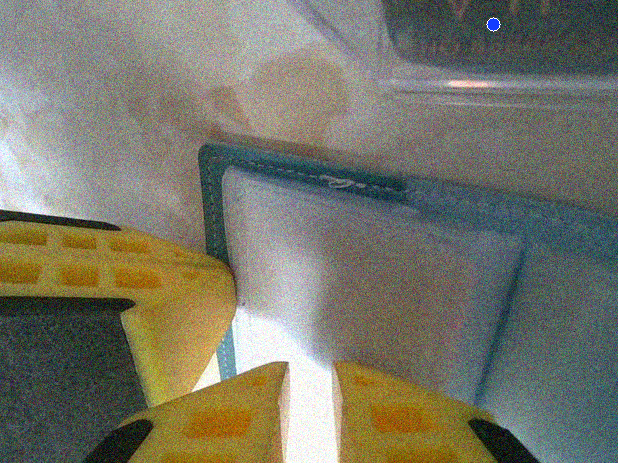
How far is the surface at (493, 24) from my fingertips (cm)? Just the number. 8.2
